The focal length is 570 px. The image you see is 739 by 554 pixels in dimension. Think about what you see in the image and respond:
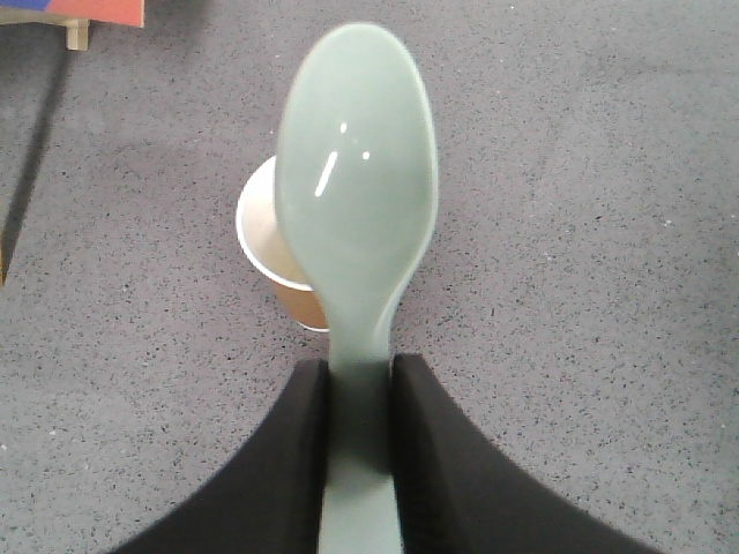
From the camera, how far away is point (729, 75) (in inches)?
20.34

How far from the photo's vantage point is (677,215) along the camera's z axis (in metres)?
0.458

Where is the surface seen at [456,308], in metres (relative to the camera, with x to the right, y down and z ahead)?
(0.075, 0.043, 0.423)

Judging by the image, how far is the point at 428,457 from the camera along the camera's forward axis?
0.266 ft

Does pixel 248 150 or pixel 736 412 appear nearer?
pixel 736 412

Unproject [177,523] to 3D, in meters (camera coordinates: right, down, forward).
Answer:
(-0.020, 0.031, 0.064)

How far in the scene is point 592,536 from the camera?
0.061m

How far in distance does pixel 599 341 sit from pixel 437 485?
0.379 metres

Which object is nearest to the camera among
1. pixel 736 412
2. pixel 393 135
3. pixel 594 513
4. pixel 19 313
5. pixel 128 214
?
pixel 393 135

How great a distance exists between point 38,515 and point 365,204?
35.2 centimetres

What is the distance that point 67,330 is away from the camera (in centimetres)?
41.7

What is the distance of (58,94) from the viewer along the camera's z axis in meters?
0.509

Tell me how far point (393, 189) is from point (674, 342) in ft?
1.185

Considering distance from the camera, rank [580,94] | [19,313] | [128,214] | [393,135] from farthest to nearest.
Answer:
[580,94] > [128,214] > [19,313] > [393,135]

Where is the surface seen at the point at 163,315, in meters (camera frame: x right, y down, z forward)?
(-0.142, 0.048, 0.422)

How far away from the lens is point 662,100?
503 mm

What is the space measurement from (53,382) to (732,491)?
0.462 m

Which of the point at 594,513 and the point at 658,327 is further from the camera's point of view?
the point at 658,327

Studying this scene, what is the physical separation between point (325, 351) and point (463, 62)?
29.7 cm

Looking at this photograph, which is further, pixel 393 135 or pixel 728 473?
pixel 728 473

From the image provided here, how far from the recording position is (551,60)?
52.7 centimetres

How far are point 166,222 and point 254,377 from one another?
0.484ft

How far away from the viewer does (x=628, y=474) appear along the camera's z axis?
1.230 feet
